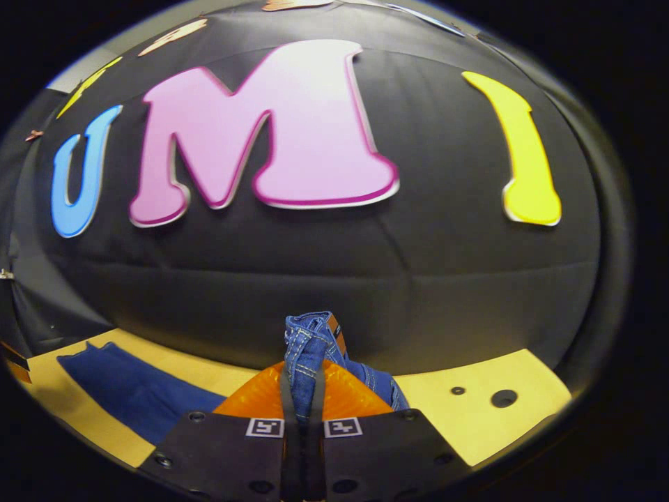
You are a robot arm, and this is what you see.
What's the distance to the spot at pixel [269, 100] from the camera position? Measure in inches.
Close to 10.1in.

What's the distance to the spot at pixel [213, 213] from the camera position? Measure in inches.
Close to 11.6in.

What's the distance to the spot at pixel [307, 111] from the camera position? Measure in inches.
Close to 10.3in.

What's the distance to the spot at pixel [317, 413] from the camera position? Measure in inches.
Close to 2.9in.

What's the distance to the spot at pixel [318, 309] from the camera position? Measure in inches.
Close to 13.2in.

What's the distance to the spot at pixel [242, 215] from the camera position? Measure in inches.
Close to 11.5in.

